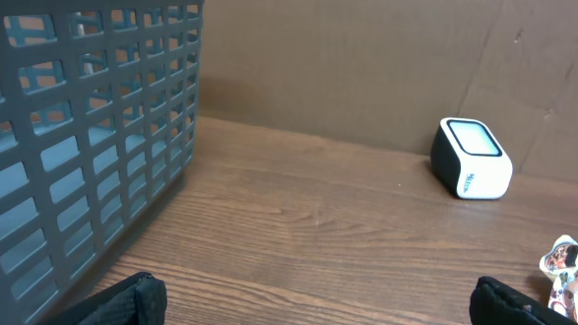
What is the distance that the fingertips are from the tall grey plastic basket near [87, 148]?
approximately 0.193 meters

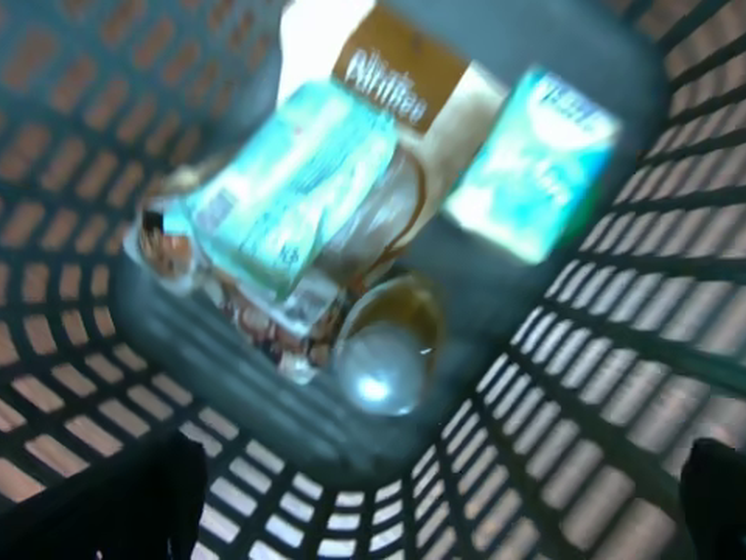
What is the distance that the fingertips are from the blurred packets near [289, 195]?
approximately 0.207 meters

